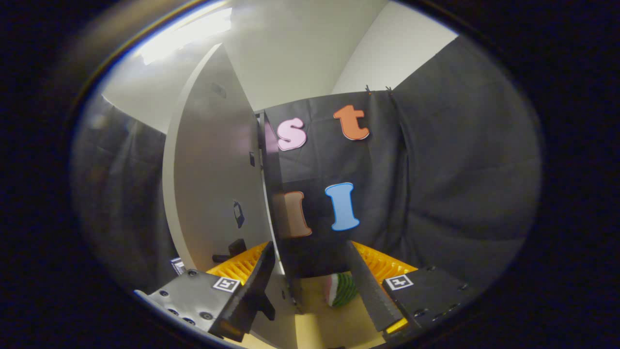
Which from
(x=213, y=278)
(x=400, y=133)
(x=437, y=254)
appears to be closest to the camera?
(x=213, y=278)

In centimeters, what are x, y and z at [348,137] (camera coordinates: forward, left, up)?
(88.3, -19.8, 29.1)

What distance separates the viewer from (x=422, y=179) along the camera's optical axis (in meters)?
0.647

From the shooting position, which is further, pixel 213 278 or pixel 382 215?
pixel 382 215

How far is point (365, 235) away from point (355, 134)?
0.676m

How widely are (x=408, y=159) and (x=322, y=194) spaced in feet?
1.768

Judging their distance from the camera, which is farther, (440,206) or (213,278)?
(440,206)

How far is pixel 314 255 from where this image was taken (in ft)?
2.959

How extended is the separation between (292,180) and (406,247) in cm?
83.0

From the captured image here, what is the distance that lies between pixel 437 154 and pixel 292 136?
822mm

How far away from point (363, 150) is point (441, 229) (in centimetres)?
63.8

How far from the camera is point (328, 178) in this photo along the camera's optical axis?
906 millimetres

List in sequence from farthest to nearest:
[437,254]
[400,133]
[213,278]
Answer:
[400,133], [437,254], [213,278]

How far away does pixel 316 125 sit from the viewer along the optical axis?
0.932 meters

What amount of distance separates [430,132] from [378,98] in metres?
0.459

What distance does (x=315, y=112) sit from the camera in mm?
936

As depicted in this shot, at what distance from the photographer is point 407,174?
0.755 meters

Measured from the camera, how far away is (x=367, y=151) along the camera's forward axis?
862mm

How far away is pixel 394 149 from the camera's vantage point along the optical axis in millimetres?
767

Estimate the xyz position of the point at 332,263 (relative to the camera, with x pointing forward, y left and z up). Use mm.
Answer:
(874, -116, -603)

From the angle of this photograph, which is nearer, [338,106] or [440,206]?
[440,206]

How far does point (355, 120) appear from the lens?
0.875 meters

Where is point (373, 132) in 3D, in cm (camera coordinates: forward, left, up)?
(83.8, -34.5, 32.1)
